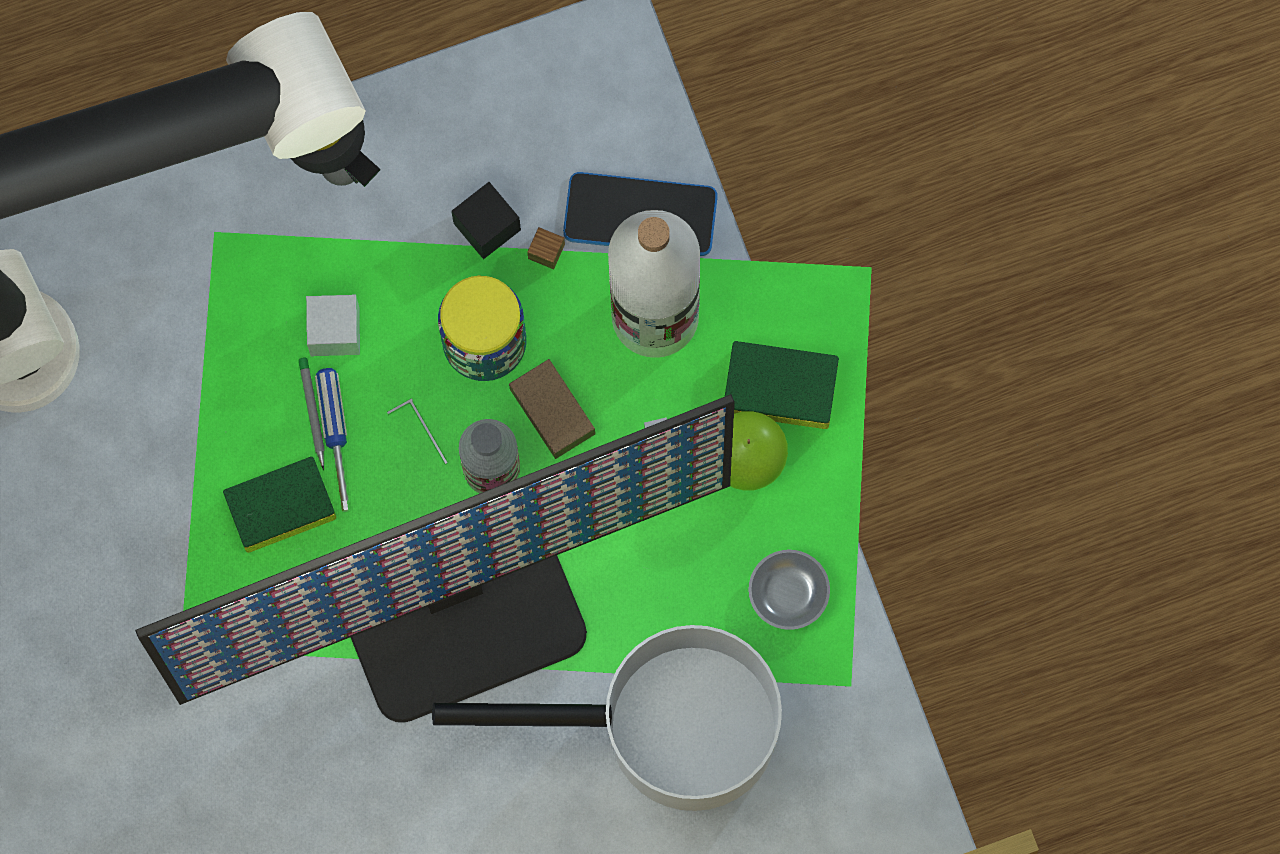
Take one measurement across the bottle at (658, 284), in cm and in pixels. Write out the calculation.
True size ≈ 8.6 cm
Edge pixels: (610, 284), (699, 284)
Size in pixels = 699 − 610 = 89 px
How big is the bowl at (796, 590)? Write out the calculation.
True size ≈ 7.9 cm
Edge pixels: (749, 590), (829, 590)
Size in pixels = 829 − 749 = 80 px
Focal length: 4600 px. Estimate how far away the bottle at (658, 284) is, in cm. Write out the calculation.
Depth = focal length × true size ÷ size in pixels = 4600 × 8.6 ÷ 89 = 444.5 cm
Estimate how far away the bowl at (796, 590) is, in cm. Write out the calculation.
Depth = focal length × true size ÷ size in pixels = 4600 × 7.9 ÷ 80 = 454.2 cm
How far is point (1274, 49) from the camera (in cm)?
555.8
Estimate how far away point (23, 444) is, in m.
4.605
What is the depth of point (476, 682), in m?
4.536
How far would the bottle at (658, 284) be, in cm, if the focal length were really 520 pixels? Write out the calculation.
Depth = focal length × true size ÷ size in pixels = 520 × 8.6 ÷ 89 = 50.2 cm
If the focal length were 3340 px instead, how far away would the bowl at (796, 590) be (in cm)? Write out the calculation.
Depth = focal length × true size ÷ size in pixels = 3340 × 7.9 ÷ 80 = 329.8 cm
